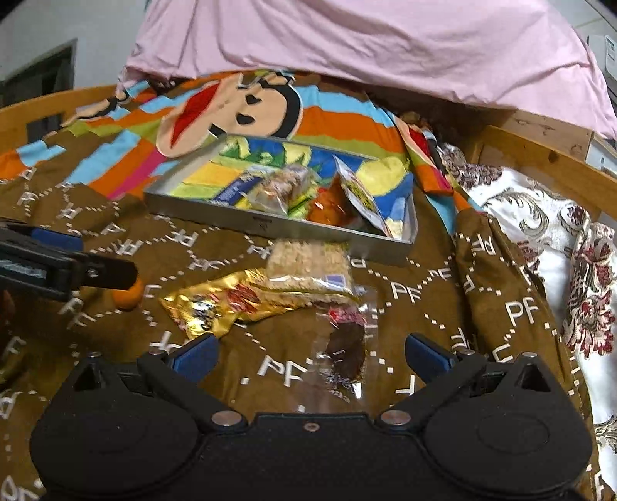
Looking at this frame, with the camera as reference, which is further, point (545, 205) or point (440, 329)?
point (545, 205)

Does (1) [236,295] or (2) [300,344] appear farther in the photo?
(1) [236,295]

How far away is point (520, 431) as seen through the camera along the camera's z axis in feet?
0.137

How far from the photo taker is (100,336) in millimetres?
173

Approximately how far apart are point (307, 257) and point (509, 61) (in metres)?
0.724

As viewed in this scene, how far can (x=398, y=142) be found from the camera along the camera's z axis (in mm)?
546

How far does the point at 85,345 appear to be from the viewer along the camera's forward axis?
0.160 meters

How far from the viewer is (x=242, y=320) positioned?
21.2 cm

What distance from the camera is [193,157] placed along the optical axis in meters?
0.428

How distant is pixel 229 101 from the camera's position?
0.544m

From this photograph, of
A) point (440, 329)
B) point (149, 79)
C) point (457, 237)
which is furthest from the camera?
point (149, 79)

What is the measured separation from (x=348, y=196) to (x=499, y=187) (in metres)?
0.302

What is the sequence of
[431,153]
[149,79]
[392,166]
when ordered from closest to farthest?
[392,166] < [431,153] < [149,79]

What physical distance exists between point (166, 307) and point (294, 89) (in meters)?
0.602

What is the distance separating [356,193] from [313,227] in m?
0.060

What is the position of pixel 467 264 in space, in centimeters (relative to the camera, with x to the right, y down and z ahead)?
(15.9, -0.1, 26.6)

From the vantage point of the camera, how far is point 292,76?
24.24 inches

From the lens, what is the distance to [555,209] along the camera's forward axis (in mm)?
306

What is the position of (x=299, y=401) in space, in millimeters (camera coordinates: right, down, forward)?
(-7, 80, 157)

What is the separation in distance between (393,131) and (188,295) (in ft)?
1.776

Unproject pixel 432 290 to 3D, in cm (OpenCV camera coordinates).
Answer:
(11.8, 2.4, 26.7)

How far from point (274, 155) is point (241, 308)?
36.5cm

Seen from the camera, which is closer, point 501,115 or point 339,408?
point 339,408
